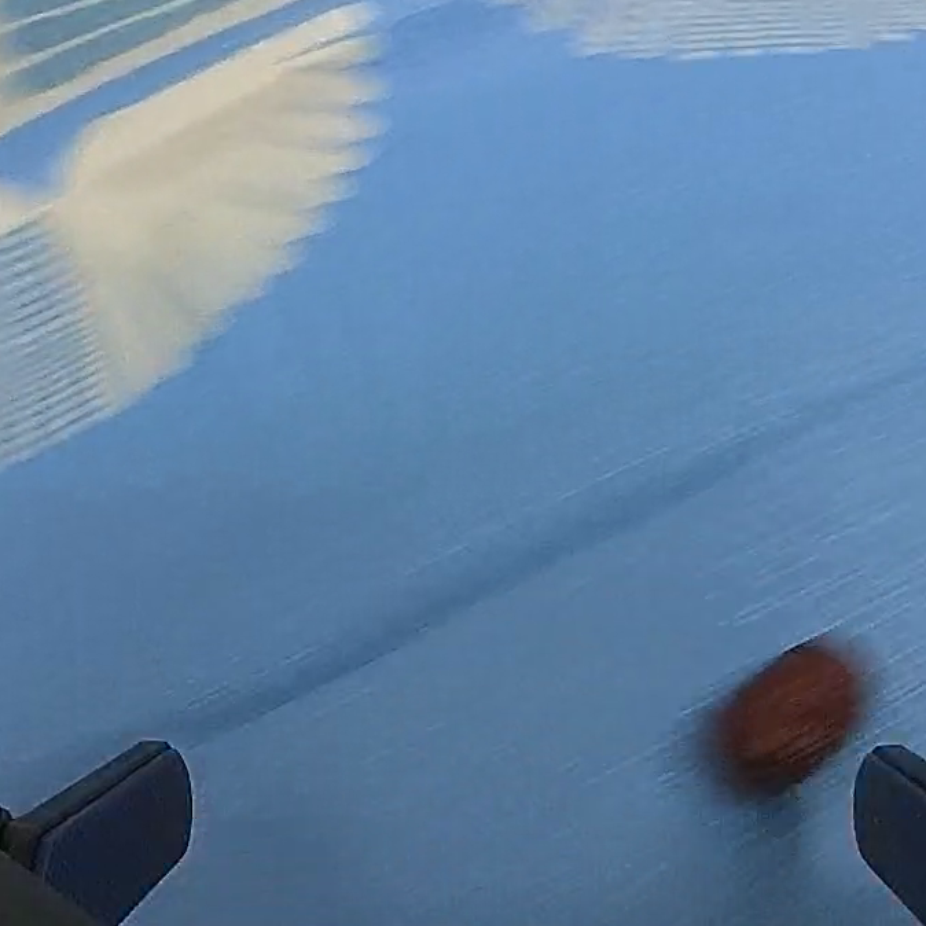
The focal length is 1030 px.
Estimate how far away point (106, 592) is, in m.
0.237
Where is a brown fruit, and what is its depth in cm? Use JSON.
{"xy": [785, 716], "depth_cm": 17.3}
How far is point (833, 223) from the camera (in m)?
0.246
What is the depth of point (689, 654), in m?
0.195
